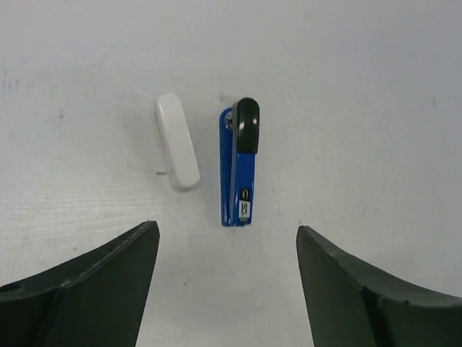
1. What's the real length of the plain white bar, longest dimension, in cm? Roughly is fine.
10 centimeters end to end.
2. Tell me the distance from the viewpoint to the plain white bar. Give it in cm. Roughly is fine.
Looks like 33 centimeters.
